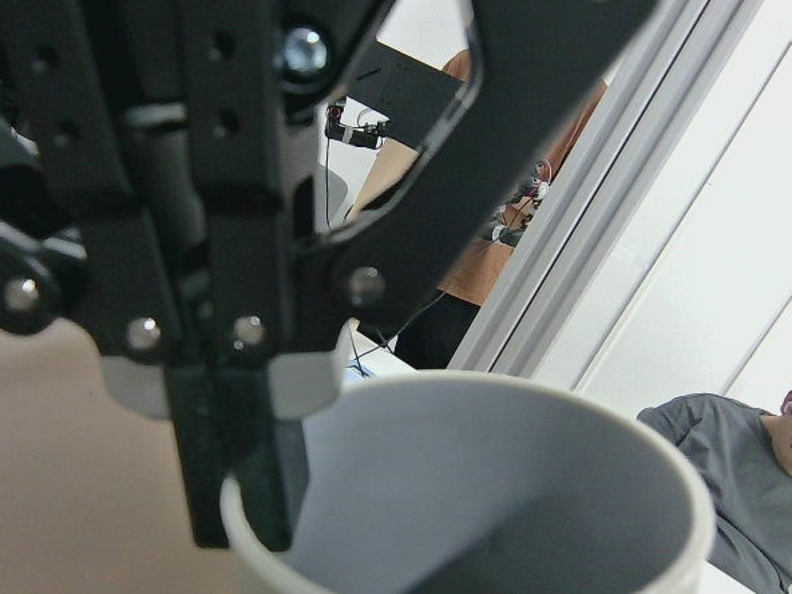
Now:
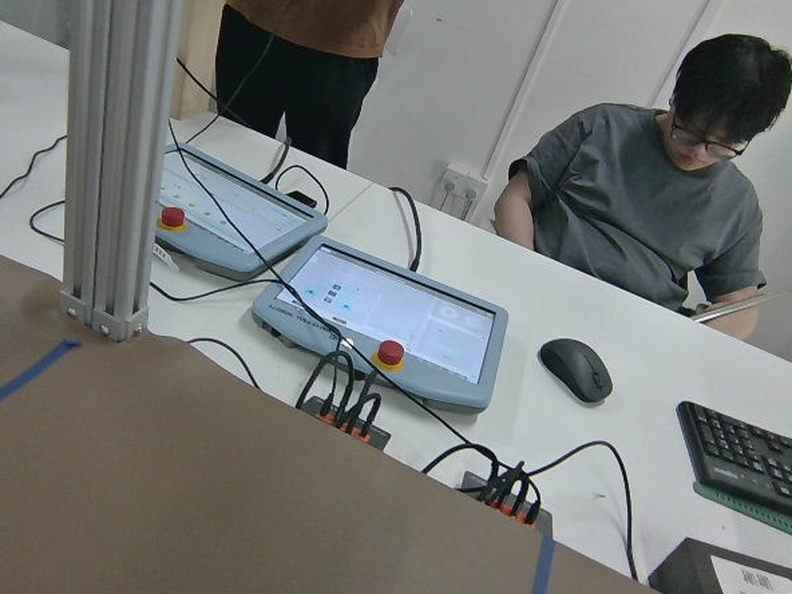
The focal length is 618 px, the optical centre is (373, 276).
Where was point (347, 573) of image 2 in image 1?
out of view
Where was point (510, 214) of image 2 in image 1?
hidden
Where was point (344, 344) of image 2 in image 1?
out of view
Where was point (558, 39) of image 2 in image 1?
[637, 320]
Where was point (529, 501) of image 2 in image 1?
out of view
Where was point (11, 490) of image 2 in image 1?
out of view
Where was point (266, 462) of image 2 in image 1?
out of view
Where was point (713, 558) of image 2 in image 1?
out of view
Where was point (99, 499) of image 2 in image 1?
out of view
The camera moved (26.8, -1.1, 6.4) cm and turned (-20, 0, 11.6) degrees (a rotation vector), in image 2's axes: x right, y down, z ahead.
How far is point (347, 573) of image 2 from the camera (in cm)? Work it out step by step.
Same point in image 1: out of view, so can't triangulate
Depth ≈ 40.1 cm
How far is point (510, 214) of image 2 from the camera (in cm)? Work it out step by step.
Same point in image 1: hidden, so can't triangulate
Depth ≈ 139.3 cm
